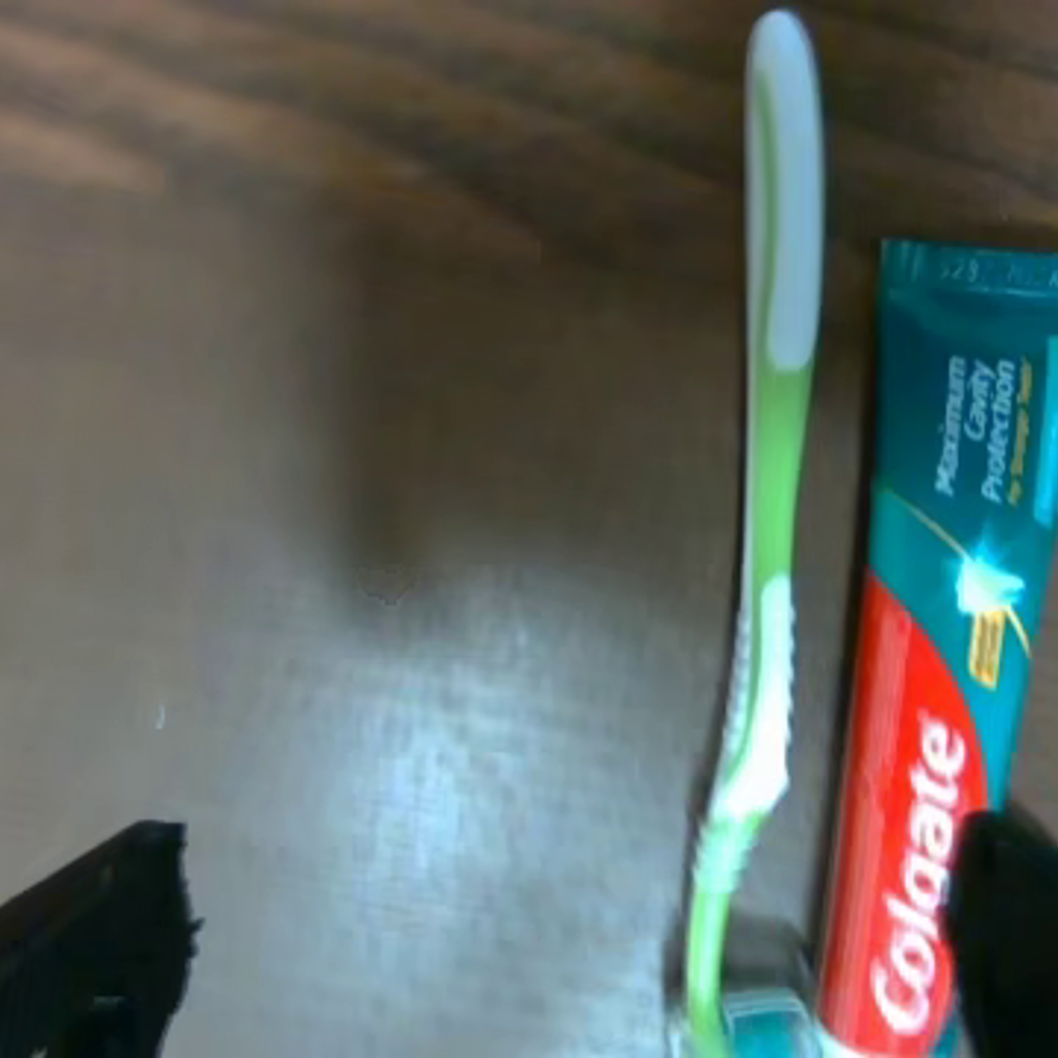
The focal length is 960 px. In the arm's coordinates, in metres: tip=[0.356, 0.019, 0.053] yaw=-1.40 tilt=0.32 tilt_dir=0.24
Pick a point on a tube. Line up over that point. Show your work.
Tube: at (994, 312)
Where the gripper would land: (549, 683)
Gap right in the image ≈ 0.064 m
Gap up in the image ≈ 0.060 m
Image right, in the arm's axes = (cos(yaw), sin(yaw)) = (cos(-1.40), sin(-1.40)) = (0.170, -0.985)
Image up, in the arm's axes = (-sin(yaw), cos(yaw)) = (0.985, 0.170)
Move = gap right · image right + gap up · image up = 0.064 · (0.170, -0.985) + 0.060 · (0.985, 0.170) = (0.070, -0.053) m
Target = tip + move = (0.356, 0.019) + (0.070, -0.053) = (0.426, -0.034) m
Length of the move = √(0.070² + (-0.053)²) = 0.088 m
Lined up before the move (within 0.02 m)? 0.088 ≥ 0.02, so no
